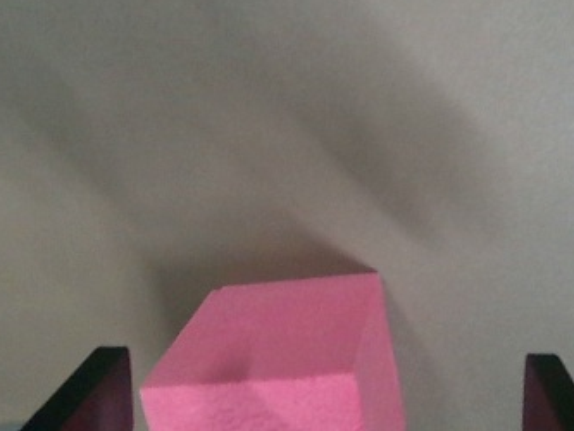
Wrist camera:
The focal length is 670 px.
- To center the pinkish-red block at x=280, y=421 on the gripper's axis, what sideways and vertical motion is required?
- Left by 1.3 cm, down by 1.3 cm.
- Tell me how far into the scene the pinkish-red block at x=280, y=421 sits, measured from the camera.
- 17.3 cm.
